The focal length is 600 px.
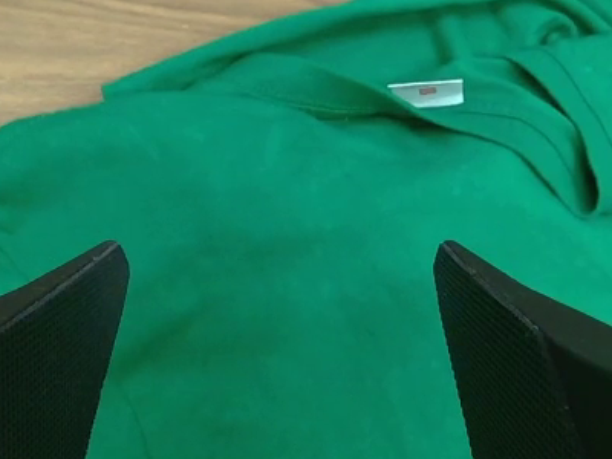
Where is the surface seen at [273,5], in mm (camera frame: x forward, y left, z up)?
(268, 15, 103)

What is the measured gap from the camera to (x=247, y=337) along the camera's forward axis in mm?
231

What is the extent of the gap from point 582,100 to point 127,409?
235 millimetres

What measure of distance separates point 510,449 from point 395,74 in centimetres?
20.4

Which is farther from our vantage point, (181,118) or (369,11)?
(369,11)

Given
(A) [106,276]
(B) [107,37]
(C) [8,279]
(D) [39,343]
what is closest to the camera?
(D) [39,343]

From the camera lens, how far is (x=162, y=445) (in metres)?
0.226

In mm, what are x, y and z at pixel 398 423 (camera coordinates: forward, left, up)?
(233, -35, -73)

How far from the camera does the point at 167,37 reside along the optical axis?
0.253m

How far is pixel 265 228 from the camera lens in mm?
233

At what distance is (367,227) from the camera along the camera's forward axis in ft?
0.786

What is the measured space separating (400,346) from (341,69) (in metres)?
0.123

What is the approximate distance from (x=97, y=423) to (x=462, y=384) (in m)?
0.148

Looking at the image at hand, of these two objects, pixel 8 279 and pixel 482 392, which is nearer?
pixel 482 392

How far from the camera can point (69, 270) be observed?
4.94 inches

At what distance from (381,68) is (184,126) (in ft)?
0.329

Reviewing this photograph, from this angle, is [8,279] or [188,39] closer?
[8,279]

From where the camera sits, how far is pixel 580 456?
0.077 meters

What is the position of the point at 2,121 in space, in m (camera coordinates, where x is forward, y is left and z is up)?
(0.231, 0.120, 0.042)

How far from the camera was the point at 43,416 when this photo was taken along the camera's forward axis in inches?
4.23

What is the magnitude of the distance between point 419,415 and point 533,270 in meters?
0.077

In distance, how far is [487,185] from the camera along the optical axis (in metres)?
0.247

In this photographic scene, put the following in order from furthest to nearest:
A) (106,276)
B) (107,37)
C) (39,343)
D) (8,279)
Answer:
1. (107,37)
2. (8,279)
3. (106,276)
4. (39,343)
